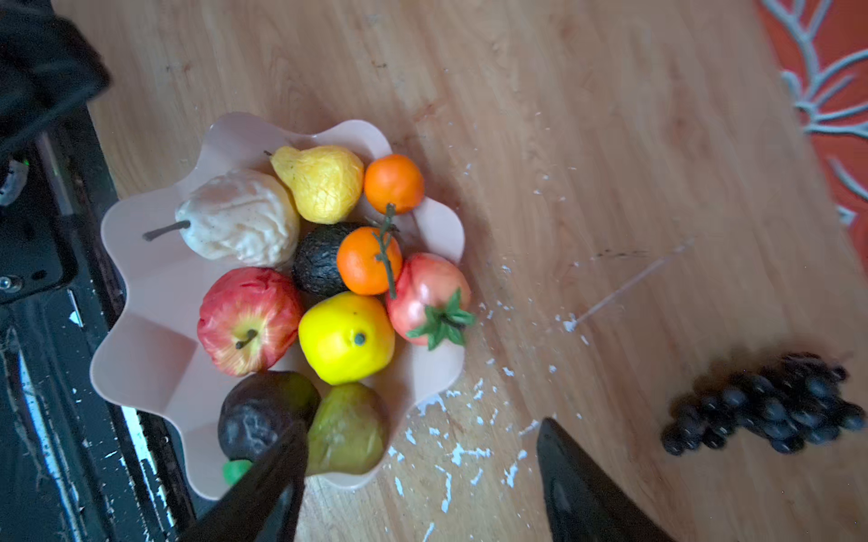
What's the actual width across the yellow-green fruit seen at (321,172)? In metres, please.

0.051 meters

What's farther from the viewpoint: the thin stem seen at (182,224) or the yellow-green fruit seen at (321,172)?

The yellow-green fruit

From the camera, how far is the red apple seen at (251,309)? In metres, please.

0.200 meters

